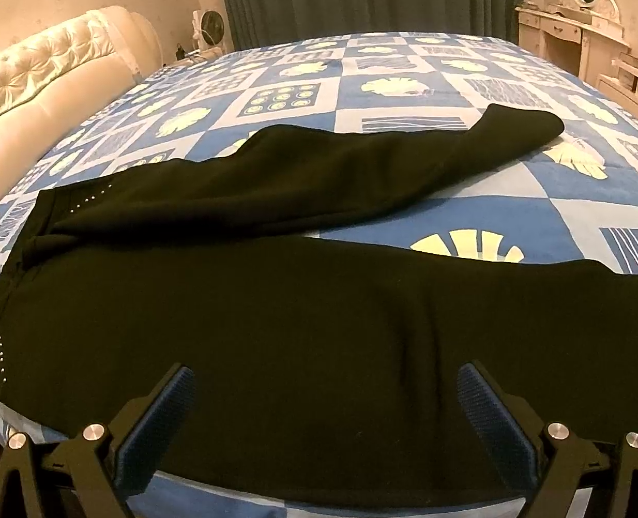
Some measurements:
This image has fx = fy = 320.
What's the as-the-crow-flies distance from pixel <180, 486> to pixel <147, 260>, in centimeters? Return JSON. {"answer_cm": 20.0}
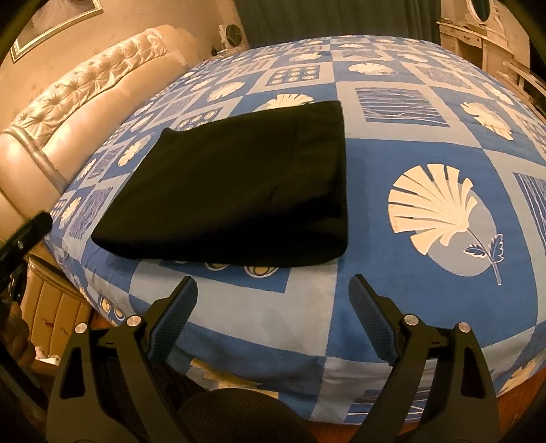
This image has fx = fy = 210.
What's the as-the-crow-flies distance from pixel <164, 241> to pixel <365, 238>, in centimeters? Return JSON. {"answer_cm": 17.8}
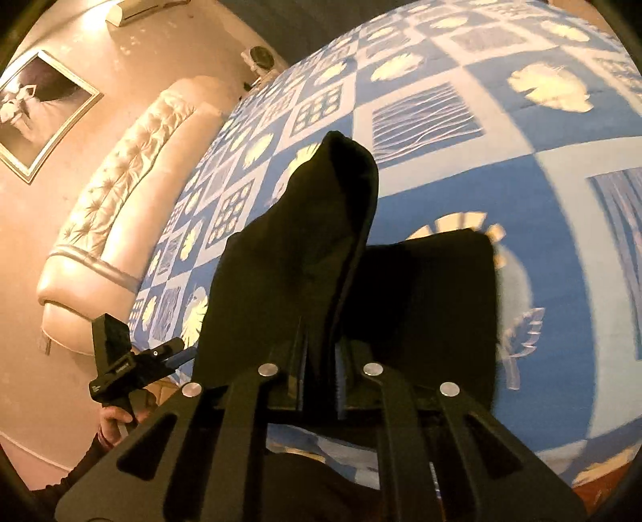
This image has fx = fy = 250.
What's the as-the-crow-flies distance from pixel <148, 140> to pixel <171, 217>, in centimeters? Return JSON. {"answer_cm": 58.8}
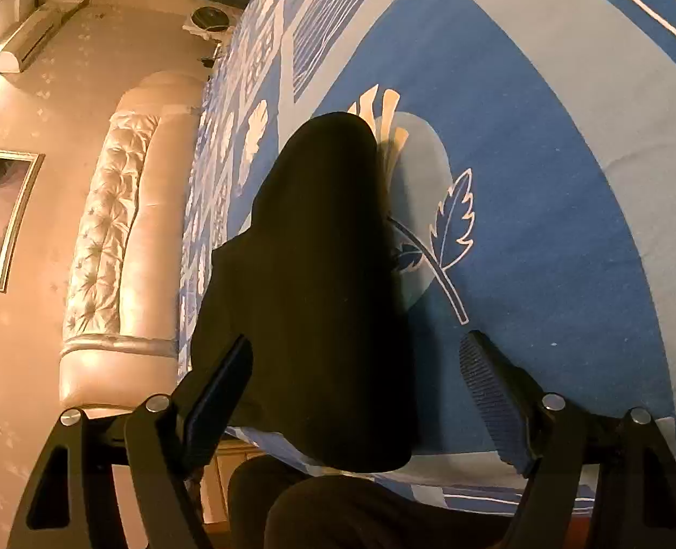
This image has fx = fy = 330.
What's the as-the-crow-flies distance from pixel <436, 353> to pixel <578, 135>, in centimeters? Return JSON. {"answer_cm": 9.6}
